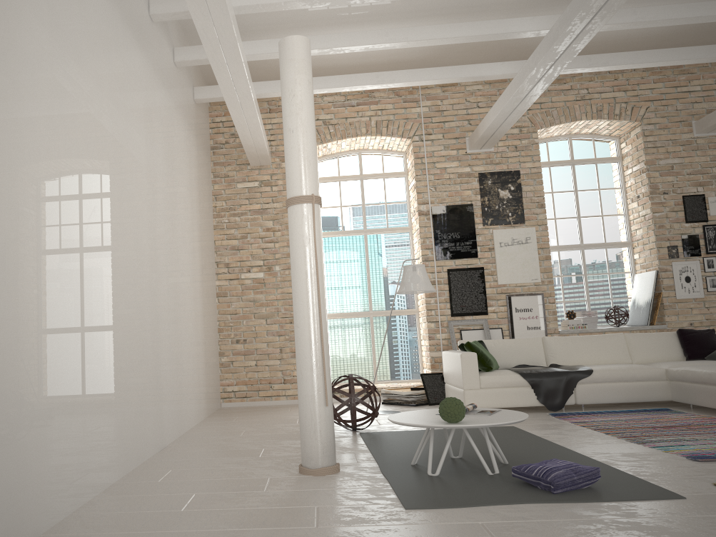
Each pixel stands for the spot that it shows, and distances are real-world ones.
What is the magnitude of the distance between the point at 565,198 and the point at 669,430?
5.18m

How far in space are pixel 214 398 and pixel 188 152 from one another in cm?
330

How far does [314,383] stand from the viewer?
434 cm

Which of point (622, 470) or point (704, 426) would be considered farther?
point (704, 426)

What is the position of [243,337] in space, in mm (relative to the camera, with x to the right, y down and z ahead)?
(-1641, 994, 9049)

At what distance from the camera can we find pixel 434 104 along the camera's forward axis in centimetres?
959

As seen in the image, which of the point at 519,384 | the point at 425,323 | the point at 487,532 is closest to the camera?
the point at 487,532

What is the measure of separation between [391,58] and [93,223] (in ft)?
20.3

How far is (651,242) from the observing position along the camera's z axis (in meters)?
9.66

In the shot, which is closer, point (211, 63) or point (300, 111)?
point (300, 111)

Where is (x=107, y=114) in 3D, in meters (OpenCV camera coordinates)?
(-1.83, -1.13, 4.46)

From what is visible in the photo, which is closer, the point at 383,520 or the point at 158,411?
the point at 383,520

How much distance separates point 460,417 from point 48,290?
2546mm

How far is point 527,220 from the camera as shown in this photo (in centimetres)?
948

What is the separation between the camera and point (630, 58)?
8483 mm

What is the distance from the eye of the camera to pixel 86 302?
12.6 ft

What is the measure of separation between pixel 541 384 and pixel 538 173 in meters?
3.63

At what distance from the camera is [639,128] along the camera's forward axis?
976cm

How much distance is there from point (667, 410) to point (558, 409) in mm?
1024

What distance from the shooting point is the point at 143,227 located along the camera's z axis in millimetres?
5276

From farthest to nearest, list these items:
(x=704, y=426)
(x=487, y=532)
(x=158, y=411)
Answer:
(x=704, y=426) → (x=158, y=411) → (x=487, y=532)

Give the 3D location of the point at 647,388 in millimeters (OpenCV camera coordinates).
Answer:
(2987, 1249, 7170)

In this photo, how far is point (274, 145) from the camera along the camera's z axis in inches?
369
